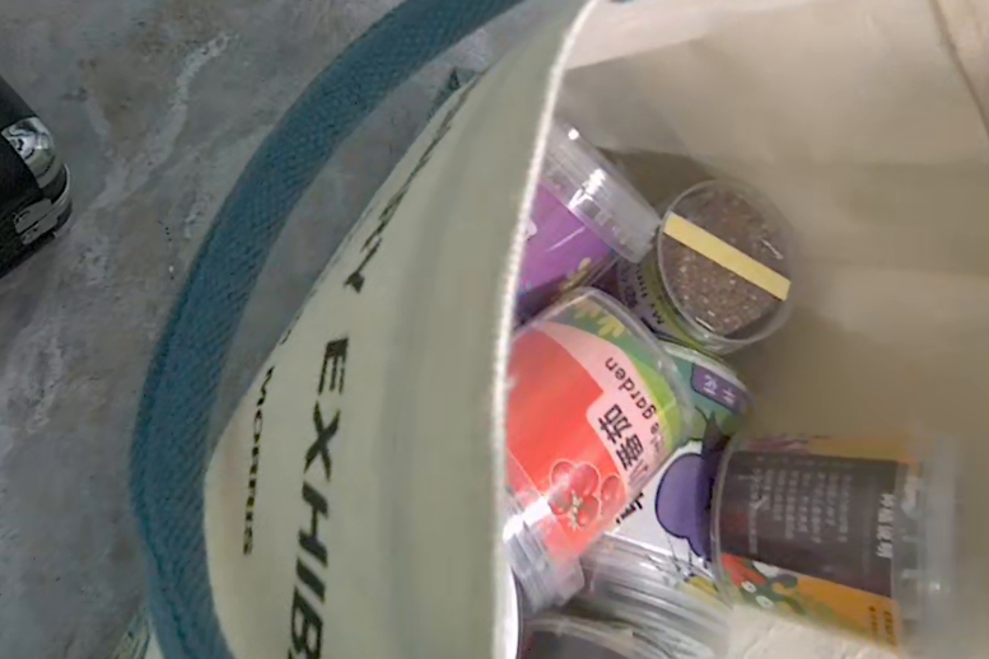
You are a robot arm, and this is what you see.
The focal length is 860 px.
Prompt: I'm about to grab the sticker-lidded jar near (831, 541). How wide is it? Answer in m.
Response: 0.07 m, roughly.

